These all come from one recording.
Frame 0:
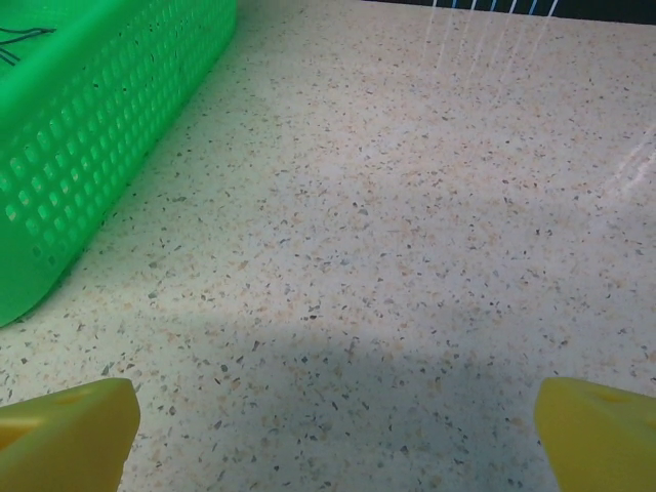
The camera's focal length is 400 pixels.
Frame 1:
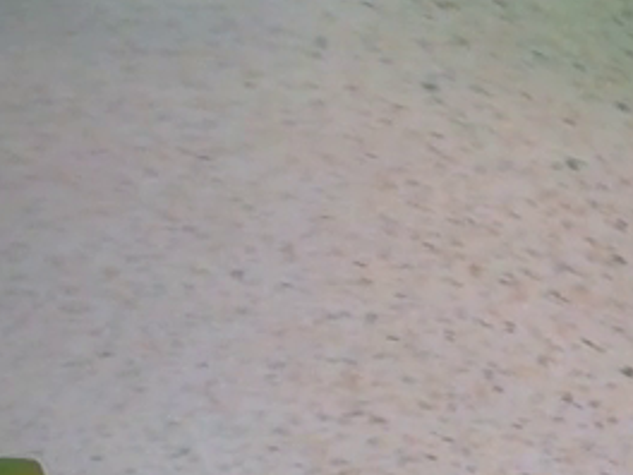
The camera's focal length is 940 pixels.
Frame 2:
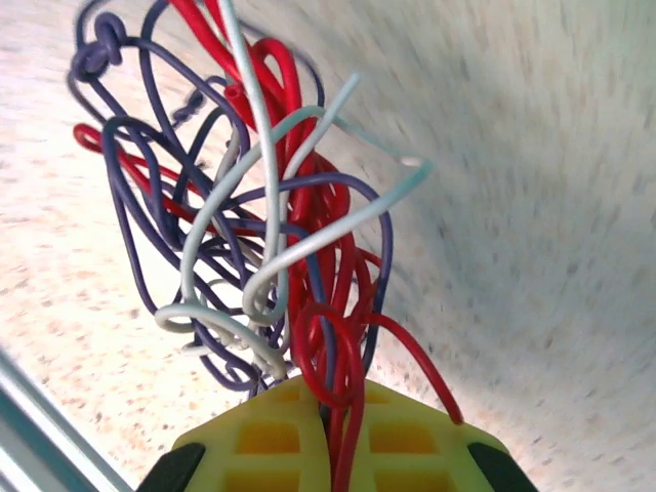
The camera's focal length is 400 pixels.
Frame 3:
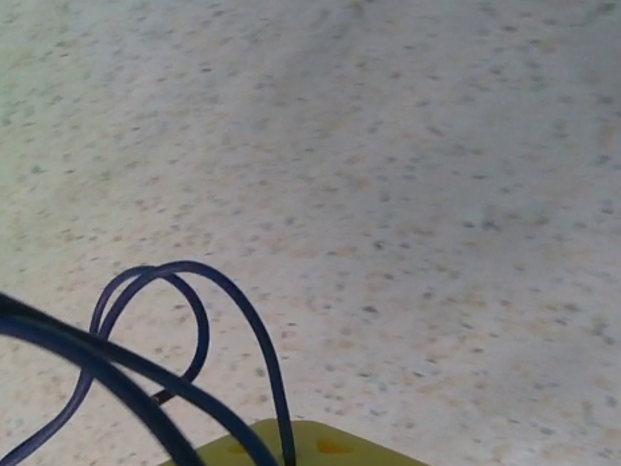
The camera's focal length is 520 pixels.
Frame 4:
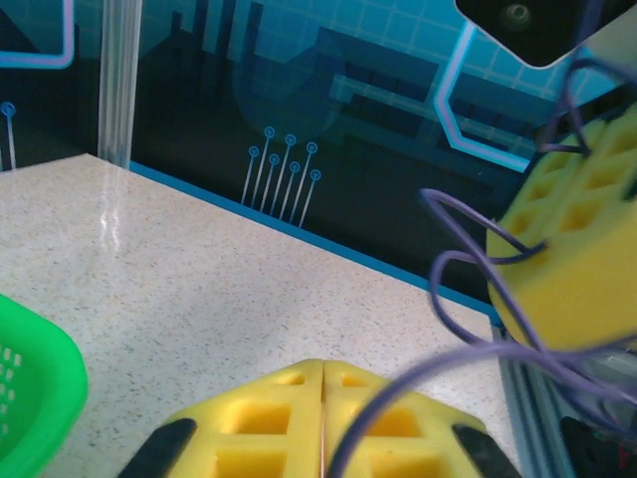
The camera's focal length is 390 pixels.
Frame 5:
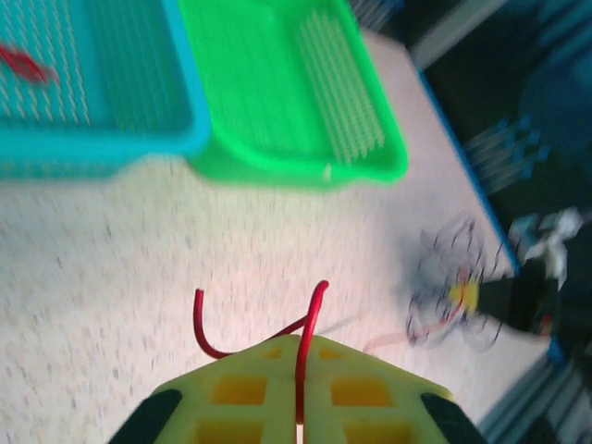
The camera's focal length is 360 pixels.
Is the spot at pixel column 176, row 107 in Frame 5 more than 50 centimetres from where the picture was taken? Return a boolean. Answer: False
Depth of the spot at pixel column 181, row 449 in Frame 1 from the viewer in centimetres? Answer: 40.6
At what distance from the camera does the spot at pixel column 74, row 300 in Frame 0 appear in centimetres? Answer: 18.0
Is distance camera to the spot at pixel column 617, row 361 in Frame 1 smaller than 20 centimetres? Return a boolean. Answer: False
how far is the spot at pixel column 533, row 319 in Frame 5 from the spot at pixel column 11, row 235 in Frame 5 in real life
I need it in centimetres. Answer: 44.4
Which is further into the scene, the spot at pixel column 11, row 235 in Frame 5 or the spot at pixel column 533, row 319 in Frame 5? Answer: spot at pixel column 533, row 319 in Frame 5
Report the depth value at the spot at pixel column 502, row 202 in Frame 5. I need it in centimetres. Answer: 75.8
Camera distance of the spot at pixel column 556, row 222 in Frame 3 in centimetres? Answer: 16.6
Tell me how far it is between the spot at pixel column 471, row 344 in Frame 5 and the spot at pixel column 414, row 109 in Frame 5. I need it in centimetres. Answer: 46.4
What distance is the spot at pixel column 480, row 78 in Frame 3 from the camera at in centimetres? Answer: 17.5
